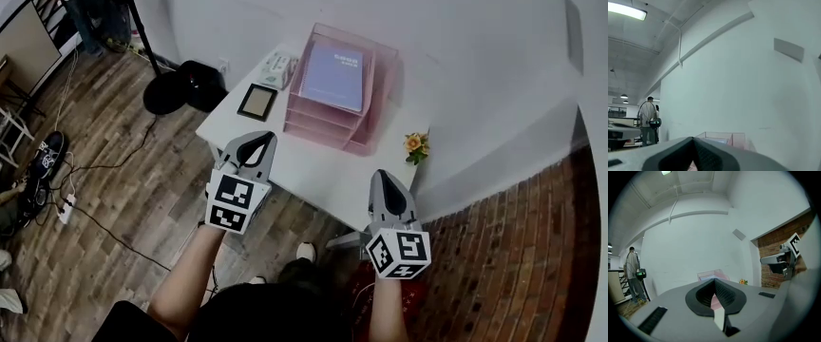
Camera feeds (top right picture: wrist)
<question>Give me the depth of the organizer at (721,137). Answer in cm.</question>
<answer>From the viewpoint of this photo, the organizer at (721,137) is 55.4 centimeters away.</answer>
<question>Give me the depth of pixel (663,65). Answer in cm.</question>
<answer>From the viewpoint of this photo, pixel (663,65) is 183.0 centimeters away.</answer>
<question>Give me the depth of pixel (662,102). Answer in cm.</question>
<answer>From the viewpoint of this photo, pixel (662,102) is 151.3 centimeters away.</answer>
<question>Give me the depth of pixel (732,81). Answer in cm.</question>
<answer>From the viewpoint of this photo, pixel (732,81) is 73.8 centimeters away.</answer>
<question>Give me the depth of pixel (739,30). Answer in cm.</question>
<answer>From the viewpoint of this photo, pixel (739,30) is 81.7 centimeters away.</answer>
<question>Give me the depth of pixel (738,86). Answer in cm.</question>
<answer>From the viewpoint of this photo, pixel (738,86) is 69.7 centimeters away.</answer>
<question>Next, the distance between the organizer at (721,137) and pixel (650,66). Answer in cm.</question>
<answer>The estimated distance from pixel (650,66) to the organizer at (721,137) is 382.8 centimeters.</answer>
